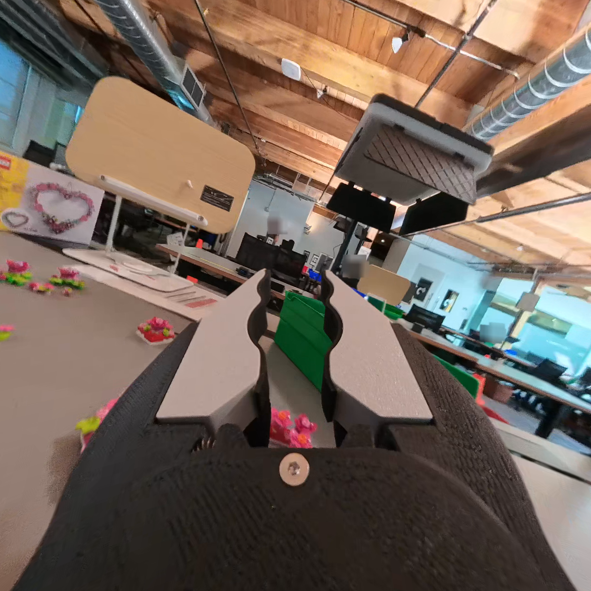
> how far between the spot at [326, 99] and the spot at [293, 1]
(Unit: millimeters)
They're about 1452 mm apart.
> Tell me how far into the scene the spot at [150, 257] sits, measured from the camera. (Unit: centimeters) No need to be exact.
Looks like 429 cm.
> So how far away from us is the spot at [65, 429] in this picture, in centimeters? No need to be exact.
18 cm, roughly.
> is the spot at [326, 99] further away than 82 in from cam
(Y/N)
Y
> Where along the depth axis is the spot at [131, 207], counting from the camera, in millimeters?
Somewhere near 3854 mm.
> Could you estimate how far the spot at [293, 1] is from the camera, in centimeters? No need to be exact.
I'd say 270 cm.
